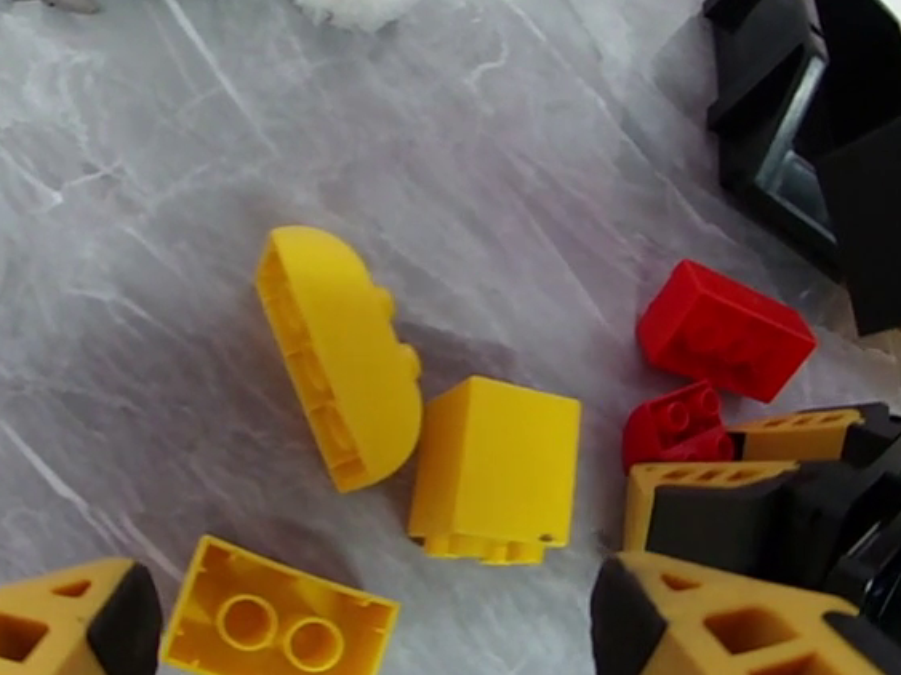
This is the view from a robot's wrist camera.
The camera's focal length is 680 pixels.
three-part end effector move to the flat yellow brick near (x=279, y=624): Left 2 cm, down 5 cm and forward 2 cm
